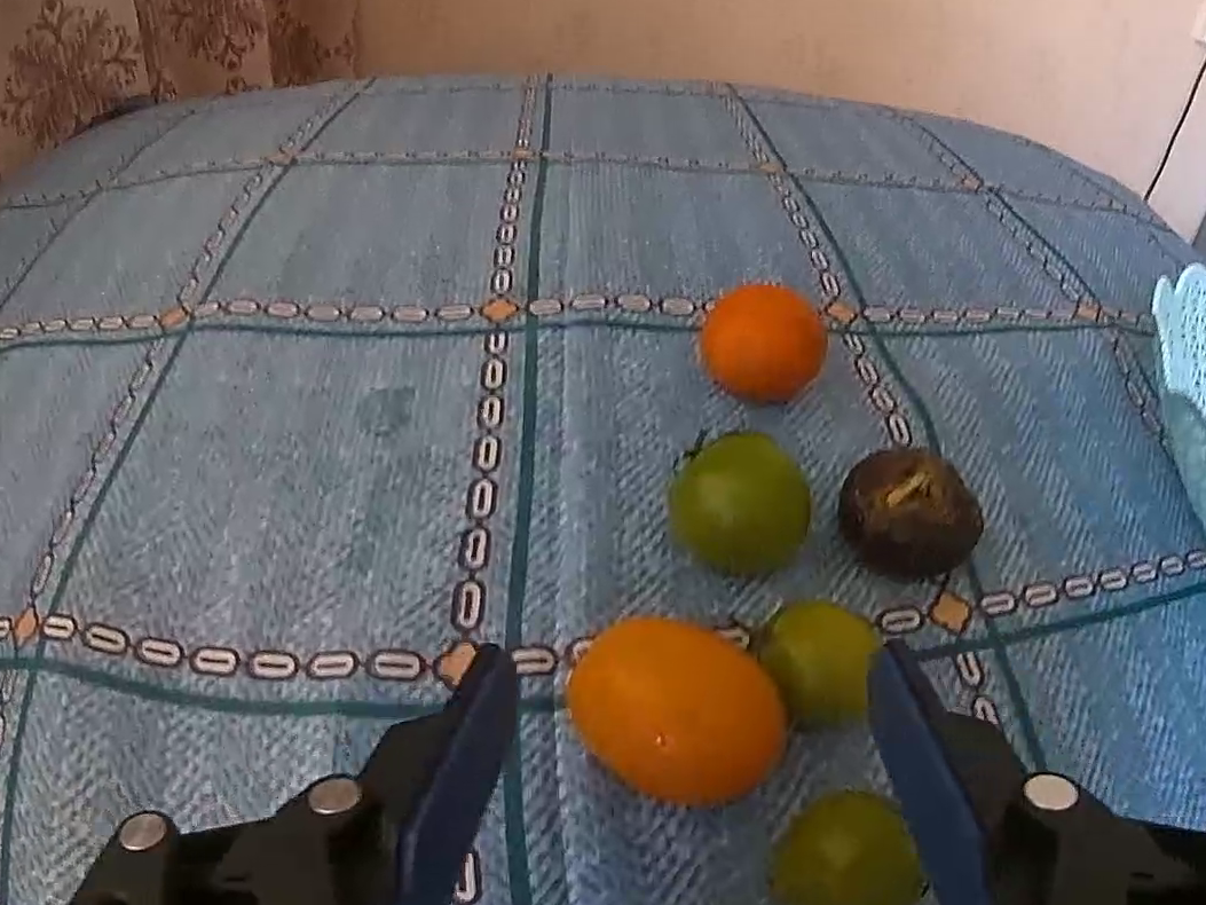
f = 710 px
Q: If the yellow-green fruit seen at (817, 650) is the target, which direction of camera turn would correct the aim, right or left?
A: right
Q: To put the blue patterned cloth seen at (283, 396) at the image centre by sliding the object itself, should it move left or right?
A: right
